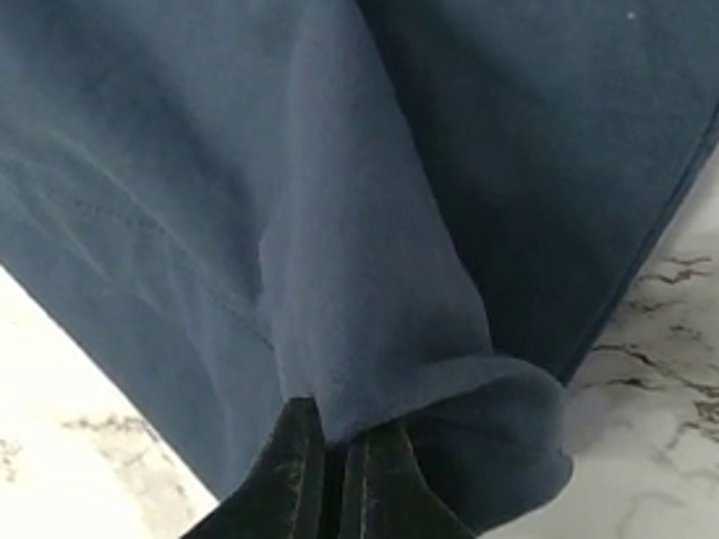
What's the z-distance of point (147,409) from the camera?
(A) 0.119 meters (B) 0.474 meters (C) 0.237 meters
(C) 0.237 meters
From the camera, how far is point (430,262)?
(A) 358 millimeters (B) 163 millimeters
(B) 163 millimeters
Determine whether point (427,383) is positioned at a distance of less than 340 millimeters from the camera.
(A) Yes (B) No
(A) Yes
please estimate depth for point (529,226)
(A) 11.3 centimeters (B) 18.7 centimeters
(B) 18.7 centimeters
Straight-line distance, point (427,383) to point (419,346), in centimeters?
0.9 centimeters
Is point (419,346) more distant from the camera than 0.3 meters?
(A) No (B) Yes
(A) No
